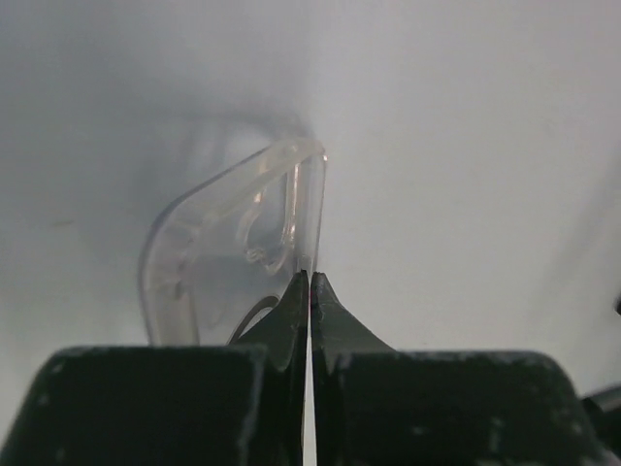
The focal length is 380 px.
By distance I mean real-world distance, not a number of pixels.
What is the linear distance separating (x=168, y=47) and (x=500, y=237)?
169 millimetres

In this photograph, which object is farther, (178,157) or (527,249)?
(527,249)

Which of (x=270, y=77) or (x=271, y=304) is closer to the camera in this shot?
(x=270, y=77)

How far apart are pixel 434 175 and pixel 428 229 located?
26 millimetres

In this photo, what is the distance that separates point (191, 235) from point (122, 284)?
0.092 ft

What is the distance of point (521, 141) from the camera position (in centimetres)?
16.2

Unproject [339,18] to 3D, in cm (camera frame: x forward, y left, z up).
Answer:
(10.9, -0.7, 6.3)

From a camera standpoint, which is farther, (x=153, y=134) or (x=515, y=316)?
(x=515, y=316)

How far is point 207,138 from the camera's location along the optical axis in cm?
11.2

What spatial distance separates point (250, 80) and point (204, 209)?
0.142ft

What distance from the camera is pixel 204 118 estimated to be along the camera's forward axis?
109 mm

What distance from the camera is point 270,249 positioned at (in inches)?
5.66

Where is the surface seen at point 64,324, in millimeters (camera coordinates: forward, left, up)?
(126, 84, -30)

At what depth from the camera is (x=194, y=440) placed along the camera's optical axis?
3.0cm

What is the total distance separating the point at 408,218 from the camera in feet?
0.524

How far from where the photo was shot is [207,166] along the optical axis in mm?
117

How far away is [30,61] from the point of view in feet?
0.290

